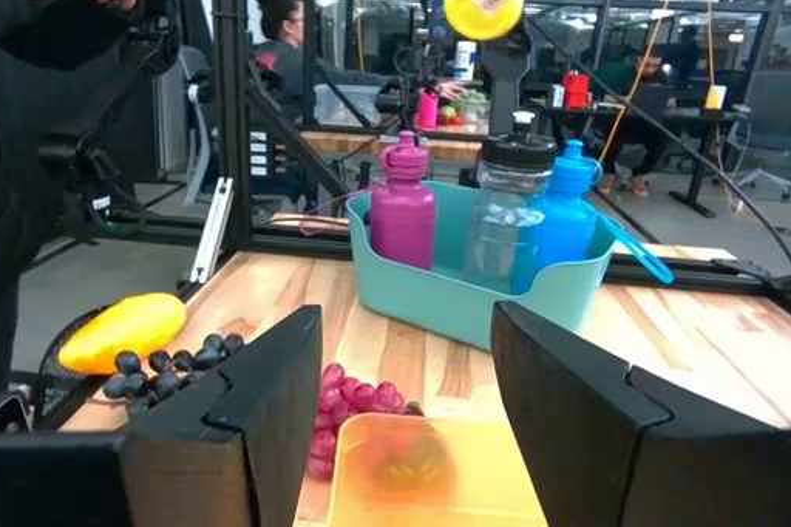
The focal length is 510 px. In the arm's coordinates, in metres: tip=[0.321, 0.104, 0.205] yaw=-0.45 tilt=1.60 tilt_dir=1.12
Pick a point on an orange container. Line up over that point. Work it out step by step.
Orange container: pixel (428, 472)
Going straight down, the gripper lands: below the image
Gap right in the image ≈ 0.027 m
Gap up in the image ≈ 0.158 m
Image right, in the arm's axes = (cos(yaw), sin(yaw)) = (cos(-0.45), sin(-0.45)) = (0.900, -0.435)
Image up, in the arm's axes = (-sin(yaw), cos(yaw)) = (0.435, 0.900)
Move = gap right · image right + gap up · image up = 0.027 · (0.900, -0.435) + 0.158 · (0.435, 0.900) = (0.093, 0.130) m
New position = tip + move = (0.321, 0.104) + (0.093, 0.130) = (0.414, 0.234) m
Length of the move = √(0.093² + 0.130²) = 0.160 m
Lined up already (within 0.02 m)? 0.160 ≥ 0.02, so no
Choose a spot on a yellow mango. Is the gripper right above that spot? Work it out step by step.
Yellow mango: pixel (141, 323)
Going straight down, the gripper lands: below the image
Gap right in the image ≈ -0.218 m
Gap up in the image ≈ 0.311 m
Image right, in the arm's axes = (cos(yaw), sin(yaw)) = (cos(-0.45), sin(-0.45)) = (0.900, -0.435)
Image up, in the arm's axes = (-sin(yaw), cos(yaw)) = (0.435, 0.900)
Move = gap right · image right + gap up · image up = -0.218 · (0.900, -0.435) + 0.311 · (0.435, 0.900) = (-0.061, 0.375) m
New position = tip + move = (0.321, 0.104) + (-0.061, 0.375) = (0.260, 0.479) m
Length of the move = √((-0.061)² + 0.375²) = 0.380 m
Lined up (within 0.02 m)? 0.380 ≥ 0.02, so no
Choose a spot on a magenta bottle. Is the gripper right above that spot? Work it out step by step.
Magenta bottle: pixel (405, 203)
Going straight down, the gripper lands: below the image
Gap right in the image ≈ 0.028 m
Gap up in the image ≈ 0.414 m
Image right, in the arm's axes = (cos(yaw), sin(yaw)) = (cos(-0.45), sin(-0.45)) = (0.900, -0.435)
Image up, in the arm's axes = (-sin(yaw), cos(yaw)) = (0.435, 0.900)
Move = gap right · image right + gap up · image up = 0.028 · (0.900, -0.435) + 0.414 · (0.435, 0.900) = (0.205, 0.360) m
New position = tip + move = (0.321, 0.104) + (0.205, 0.360) = (0.526, 0.464) m
Length of the move = √(0.205² + 0.360²) = 0.414 m
Lined up (within 0.02 m)? 0.414 ≥ 0.02, so no
